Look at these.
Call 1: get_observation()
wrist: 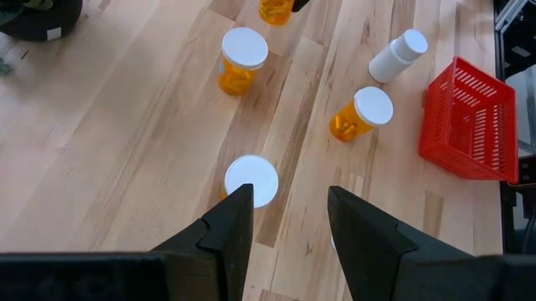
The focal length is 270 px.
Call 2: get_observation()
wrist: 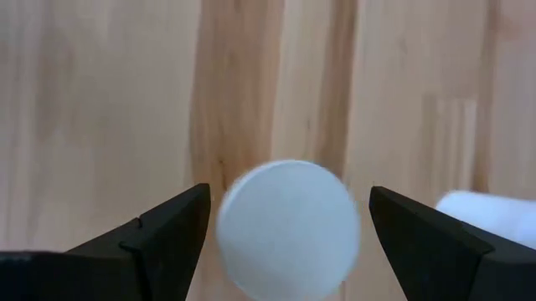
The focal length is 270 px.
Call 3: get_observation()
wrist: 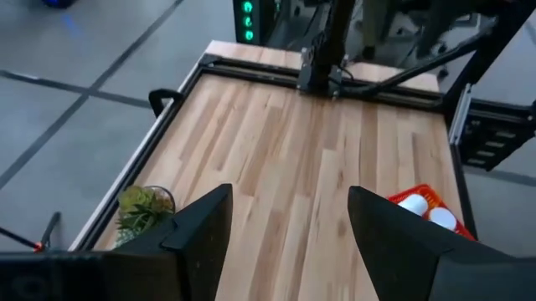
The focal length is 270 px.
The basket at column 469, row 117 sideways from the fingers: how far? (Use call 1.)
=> Maybe 30.2 cm right.
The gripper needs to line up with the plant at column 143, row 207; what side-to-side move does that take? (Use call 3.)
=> About 23.2 cm left.
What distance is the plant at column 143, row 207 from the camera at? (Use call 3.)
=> 47.2 cm or so.
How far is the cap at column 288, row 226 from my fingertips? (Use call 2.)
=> My estimate: 2.9 cm.
